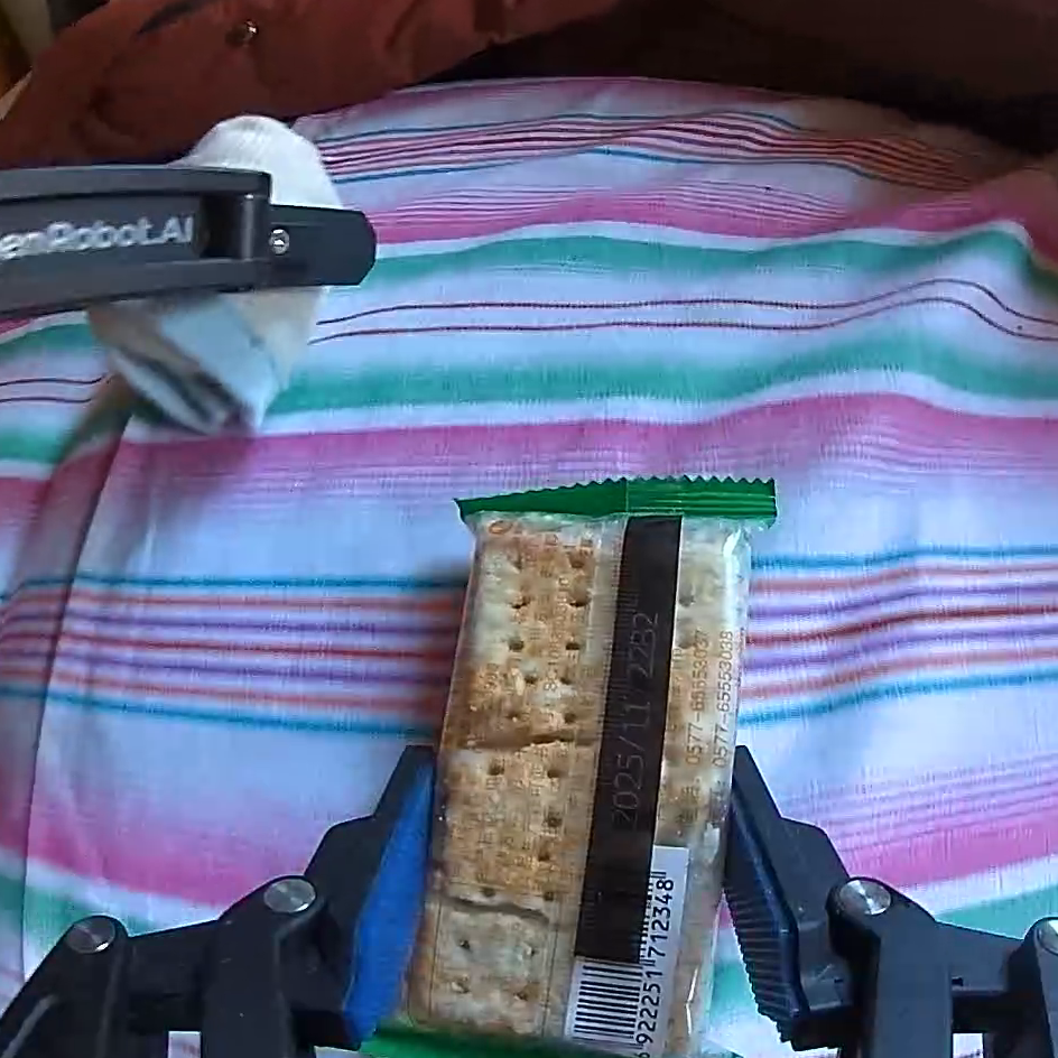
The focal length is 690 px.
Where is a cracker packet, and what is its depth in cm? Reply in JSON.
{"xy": [591, 716], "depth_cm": 10.4}
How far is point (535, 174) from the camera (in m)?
0.190
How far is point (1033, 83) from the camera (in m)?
0.160
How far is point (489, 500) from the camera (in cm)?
12.3
